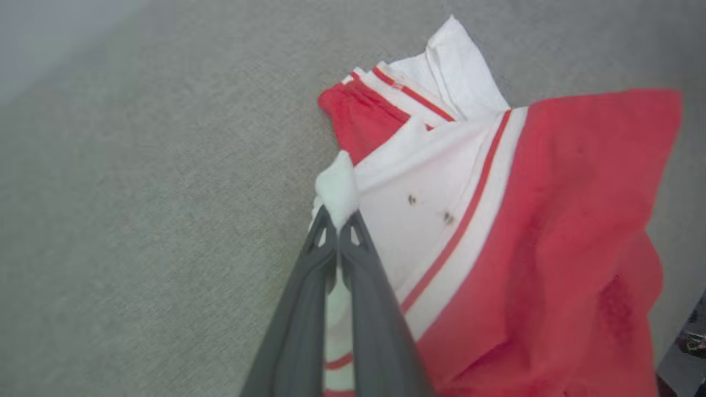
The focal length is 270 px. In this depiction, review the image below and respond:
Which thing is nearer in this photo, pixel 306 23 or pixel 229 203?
pixel 229 203

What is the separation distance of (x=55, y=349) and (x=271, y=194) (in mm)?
158

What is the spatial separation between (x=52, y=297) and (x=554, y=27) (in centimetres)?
40.3

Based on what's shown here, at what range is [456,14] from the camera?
0.694 feet

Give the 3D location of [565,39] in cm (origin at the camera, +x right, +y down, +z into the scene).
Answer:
(16.9, -11.9, 20.5)

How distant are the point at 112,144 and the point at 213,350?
0.158 meters

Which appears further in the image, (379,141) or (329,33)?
(329,33)

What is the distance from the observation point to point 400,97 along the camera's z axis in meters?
0.179

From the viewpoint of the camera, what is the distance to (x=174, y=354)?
0.148m

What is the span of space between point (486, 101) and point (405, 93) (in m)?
0.054

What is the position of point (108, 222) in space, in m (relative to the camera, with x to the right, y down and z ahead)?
(-0.156, 0.020, 0.170)

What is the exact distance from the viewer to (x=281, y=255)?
161 millimetres

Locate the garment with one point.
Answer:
(552, 221)

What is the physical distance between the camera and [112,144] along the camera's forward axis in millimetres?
187

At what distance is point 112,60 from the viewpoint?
213 millimetres

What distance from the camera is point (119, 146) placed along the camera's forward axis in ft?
0.610

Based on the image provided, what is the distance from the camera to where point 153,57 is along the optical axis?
0.691 feet

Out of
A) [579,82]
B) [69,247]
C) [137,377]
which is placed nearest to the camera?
[137,377]
